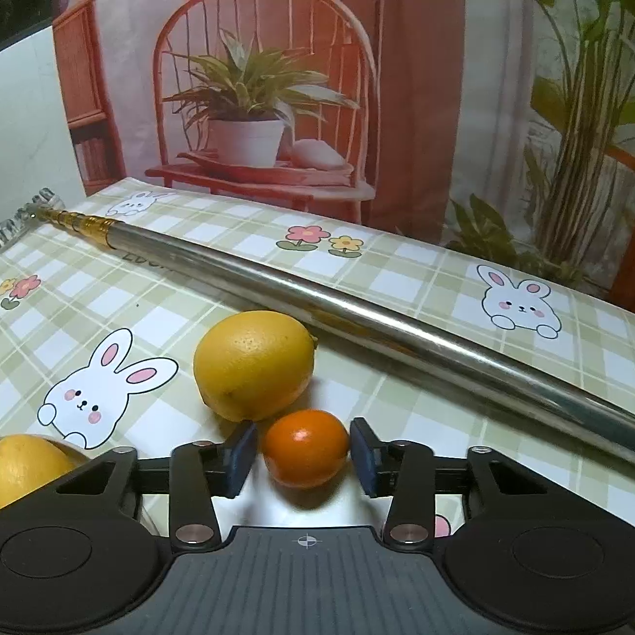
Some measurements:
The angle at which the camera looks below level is 41°.
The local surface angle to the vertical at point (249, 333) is 81°.
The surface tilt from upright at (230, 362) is 59°.
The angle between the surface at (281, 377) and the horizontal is 57°.
